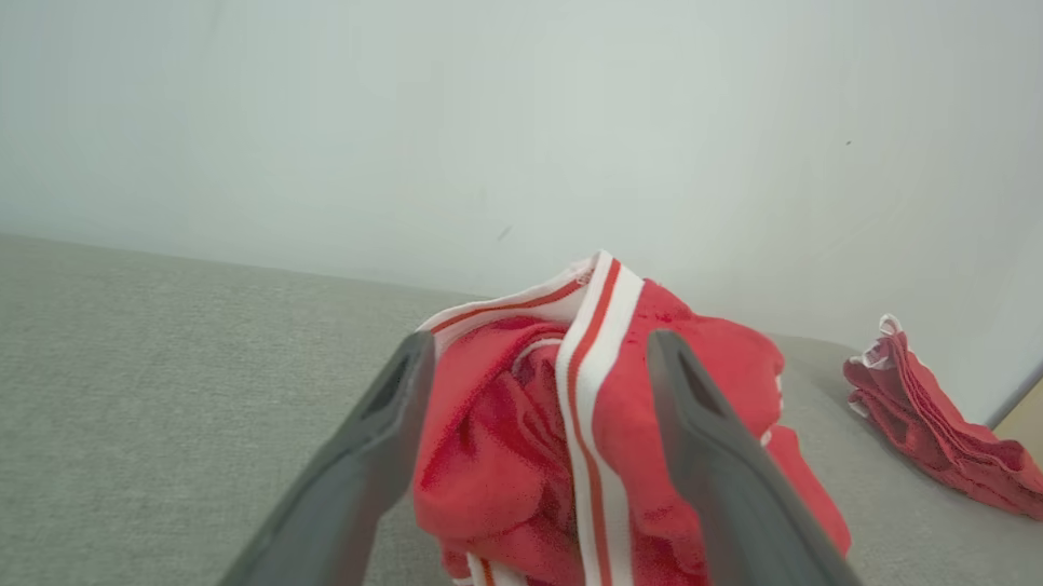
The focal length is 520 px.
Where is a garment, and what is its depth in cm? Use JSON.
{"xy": [978, 463], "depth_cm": 35.3}
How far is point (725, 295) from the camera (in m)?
0.696
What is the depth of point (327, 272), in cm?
51.2
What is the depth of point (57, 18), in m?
0.346
